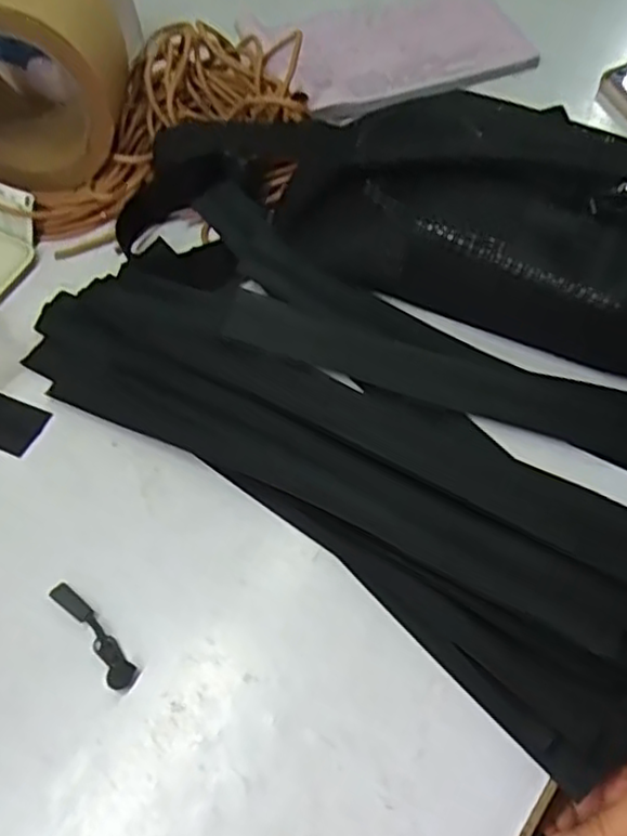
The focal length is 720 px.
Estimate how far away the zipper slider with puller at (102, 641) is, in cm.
34.0
